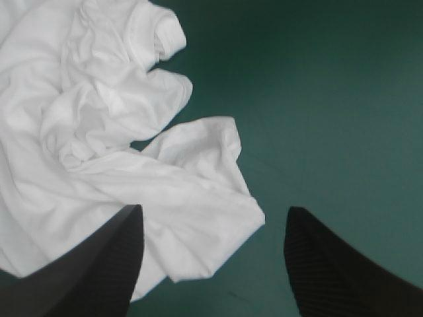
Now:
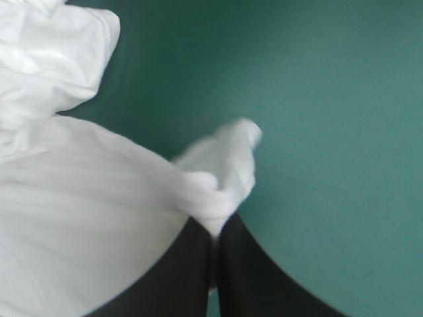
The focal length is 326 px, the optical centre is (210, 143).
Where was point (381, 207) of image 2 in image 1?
[393, 239]
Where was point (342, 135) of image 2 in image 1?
[369, 178]
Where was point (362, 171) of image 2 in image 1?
[382, 208]
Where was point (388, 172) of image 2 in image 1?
[402, 211]
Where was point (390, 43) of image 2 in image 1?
[413, 112]
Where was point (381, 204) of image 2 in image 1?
[394, 236]
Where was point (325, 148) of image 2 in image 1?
[355, 186]
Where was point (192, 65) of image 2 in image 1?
[258, 107]
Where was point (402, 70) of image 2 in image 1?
[419, 134]
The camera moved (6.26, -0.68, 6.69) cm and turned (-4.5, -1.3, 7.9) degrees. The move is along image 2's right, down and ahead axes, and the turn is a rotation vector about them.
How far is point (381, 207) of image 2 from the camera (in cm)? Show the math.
Same point in image 1: (393, 239)
Lens distortion: small
With the camera's turn undone = (393, 239) rotated by (4.5, 1.3, -7.9) degrees = (409, 187)
Disparity in x = 409 - 381 = 28 px
Pixels from centre = 409 - 210 = 199 px
Depth = (focal length * move right - pixels from centre * move ahead) / disparity = (326 * 6.26 - 199 * 6.69) / 28 = (2040.76 - 1331.31) / 28 = 709.45 / 28 = 25.3 cm
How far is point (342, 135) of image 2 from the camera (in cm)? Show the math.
Same point in image 1: (369, 178)
Lens distortion: small
With the camera's turn undone = (369, 178) rotated by (4.5, 1.3, -7.9) degrees = (379, 130)
Disparity in x = 379 - 342 = 37 px
Pixels from centre = 379 - 210 = 169 px
Depth = (focal length * move right - pixels from centre * move ahead) / disparity = (326 * 6.26 - 169 * 6.69) / 37 = (2040.76 - 1130.61) / 37 = 910.15 / 37 = 24.6 cm
